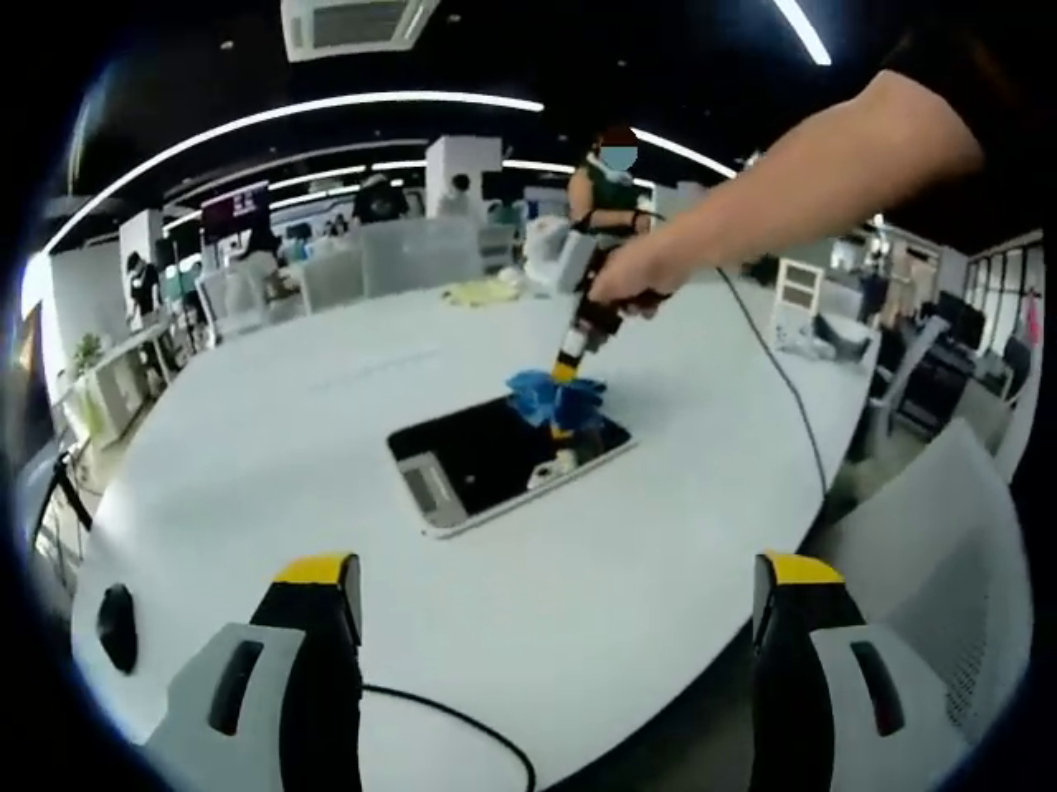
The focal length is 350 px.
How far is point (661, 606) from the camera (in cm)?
20.4
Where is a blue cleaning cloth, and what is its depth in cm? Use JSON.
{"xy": [570, 405], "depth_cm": 40.0}
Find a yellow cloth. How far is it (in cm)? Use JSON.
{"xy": [479, 292], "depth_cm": 96.3}
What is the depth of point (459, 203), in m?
4.006
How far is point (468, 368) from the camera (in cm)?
53.2
